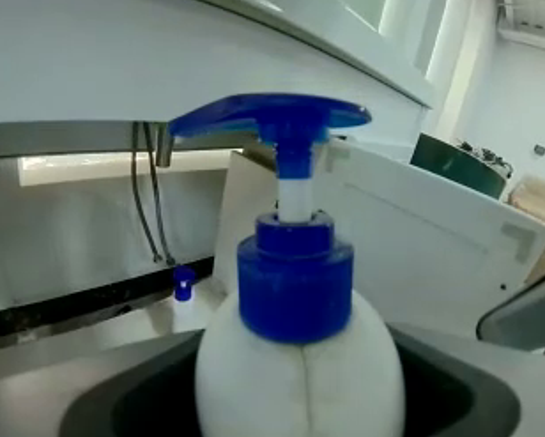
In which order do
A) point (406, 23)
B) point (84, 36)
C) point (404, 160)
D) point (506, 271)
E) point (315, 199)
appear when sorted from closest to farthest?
point (84, 36) → point (506, 271) → point (315, 199) → point (404, 160) → point (406, 23)

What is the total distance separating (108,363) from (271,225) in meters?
0.067

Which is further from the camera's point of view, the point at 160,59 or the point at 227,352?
the point at 160,59

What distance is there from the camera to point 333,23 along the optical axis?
20.8 cm

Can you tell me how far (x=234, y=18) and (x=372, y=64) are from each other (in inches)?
7.67

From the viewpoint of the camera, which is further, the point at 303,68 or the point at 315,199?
the point at 315,199

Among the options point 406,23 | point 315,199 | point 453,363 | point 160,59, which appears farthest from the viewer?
point 406,23

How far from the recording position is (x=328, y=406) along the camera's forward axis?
66mm

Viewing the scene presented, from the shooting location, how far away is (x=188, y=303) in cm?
45.5

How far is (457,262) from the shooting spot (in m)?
0.259

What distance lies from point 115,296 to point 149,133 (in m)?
0.501

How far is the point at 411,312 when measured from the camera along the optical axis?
30.9 centimetres

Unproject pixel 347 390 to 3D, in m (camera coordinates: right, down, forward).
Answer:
(0.021, 0.050, 0.069)

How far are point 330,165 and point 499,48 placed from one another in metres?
4.931

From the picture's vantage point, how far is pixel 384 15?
1281 mm

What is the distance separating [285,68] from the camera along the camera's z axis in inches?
8.89

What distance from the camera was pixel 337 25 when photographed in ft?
0.695

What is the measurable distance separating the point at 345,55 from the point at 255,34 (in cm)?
11.8

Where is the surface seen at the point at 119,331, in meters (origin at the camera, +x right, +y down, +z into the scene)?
(-0.306, 0.229, 0.485)

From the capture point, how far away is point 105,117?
0.151 metres

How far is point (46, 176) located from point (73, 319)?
1.322ft

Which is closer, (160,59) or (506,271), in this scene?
(160,59)

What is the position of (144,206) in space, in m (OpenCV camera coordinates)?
(-0.340, -0.029, 0.677)
